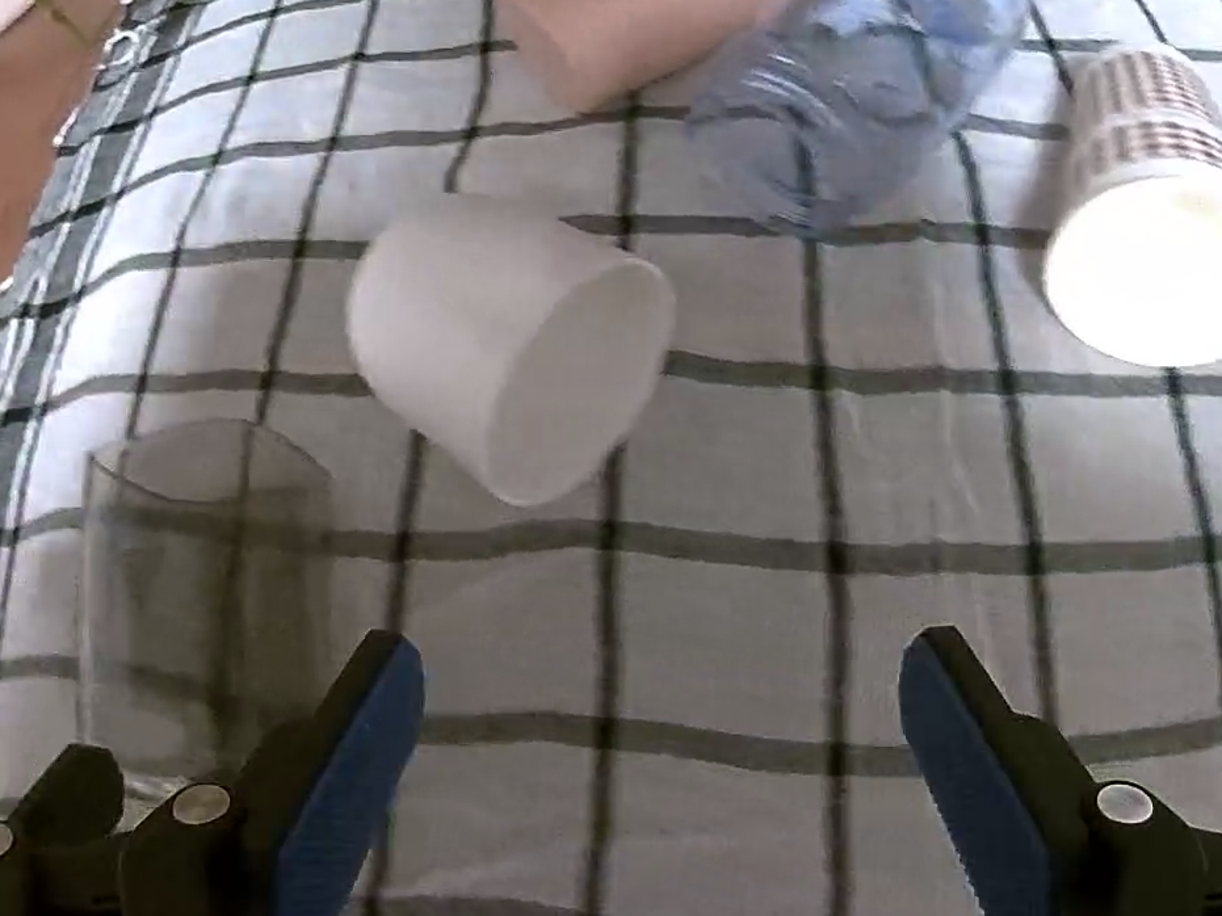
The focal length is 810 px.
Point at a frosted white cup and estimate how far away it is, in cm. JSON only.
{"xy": [505, 335], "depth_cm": 16.7}
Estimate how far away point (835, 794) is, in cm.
18.1
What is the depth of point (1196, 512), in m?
0.20
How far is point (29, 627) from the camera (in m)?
0.22
